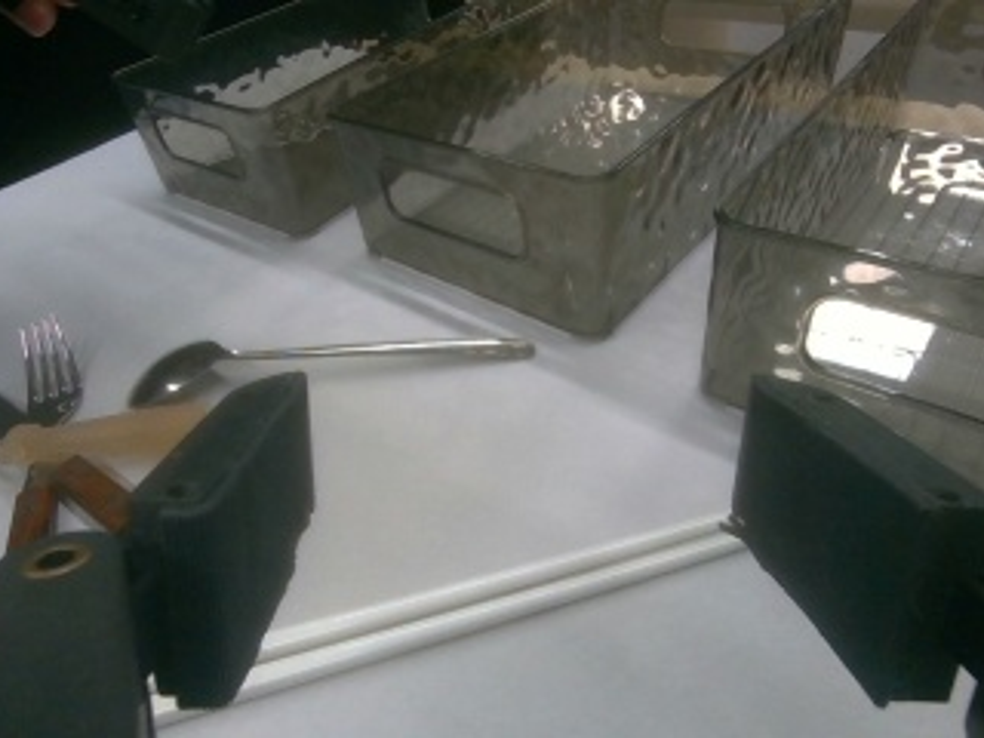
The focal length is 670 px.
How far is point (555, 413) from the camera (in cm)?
26.0
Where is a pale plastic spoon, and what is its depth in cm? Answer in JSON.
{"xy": [136, 435], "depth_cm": 25.8}
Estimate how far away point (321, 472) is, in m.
0.253
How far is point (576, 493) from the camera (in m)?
0.231
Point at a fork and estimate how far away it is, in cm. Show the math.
Position in the image: (53, 388)
Edge pixels: (27, 372), (75, 366)
Size in the image = √((75 - 27)² + (372 - 366)²) = 48 px
Physical size ≈ 2.4 cm
Depth = focal length · physical size / size in the image = 670 · 2.4 / 48 = 33.5 cm
